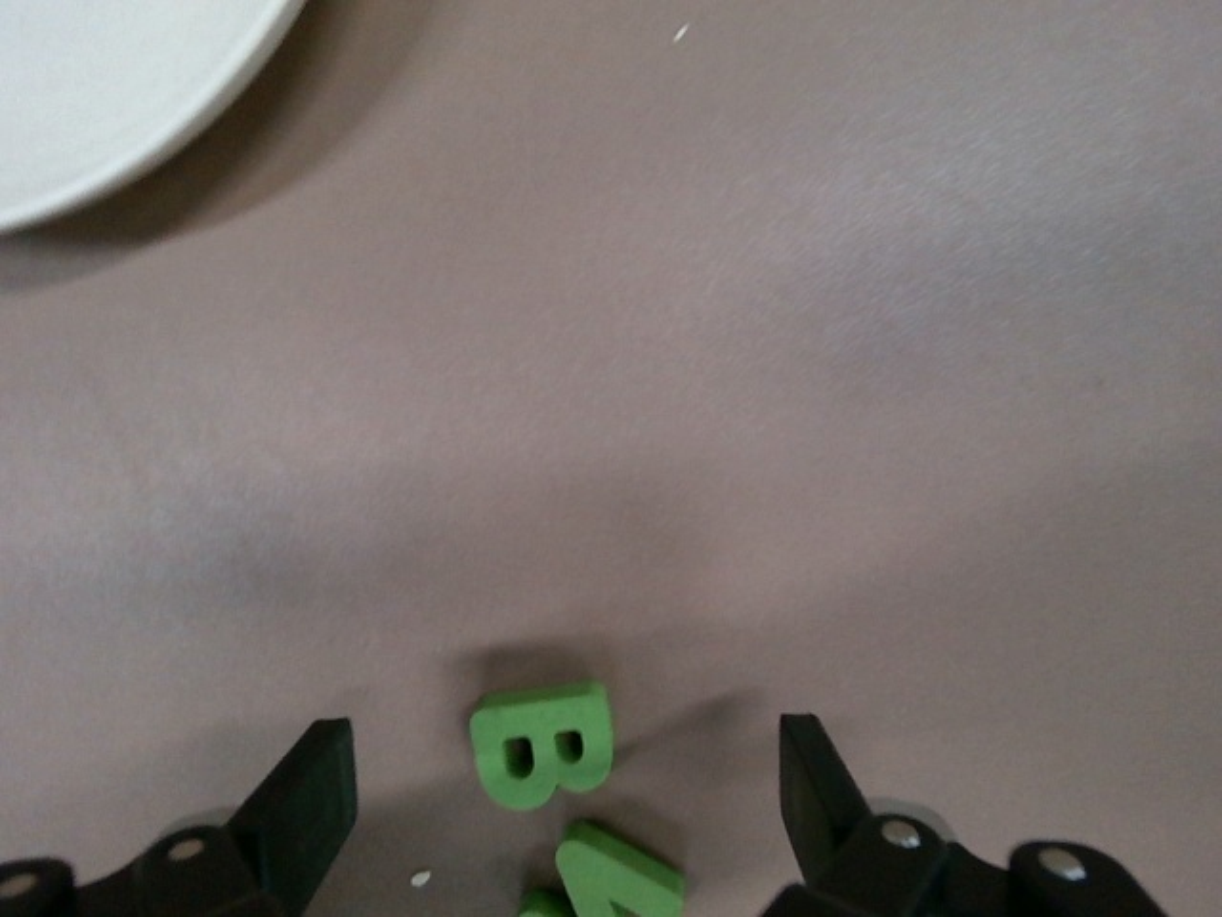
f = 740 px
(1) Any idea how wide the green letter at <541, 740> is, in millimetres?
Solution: 31 millimetres
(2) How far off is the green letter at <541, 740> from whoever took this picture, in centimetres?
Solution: 16.5 centimetres
